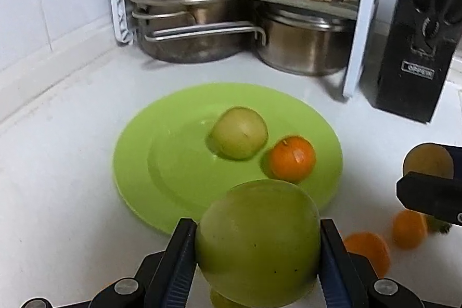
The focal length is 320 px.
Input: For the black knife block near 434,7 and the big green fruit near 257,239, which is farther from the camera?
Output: The black knife block
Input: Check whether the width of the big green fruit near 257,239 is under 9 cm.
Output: Yes
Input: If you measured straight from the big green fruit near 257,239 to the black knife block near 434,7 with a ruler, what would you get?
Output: 0.321 m
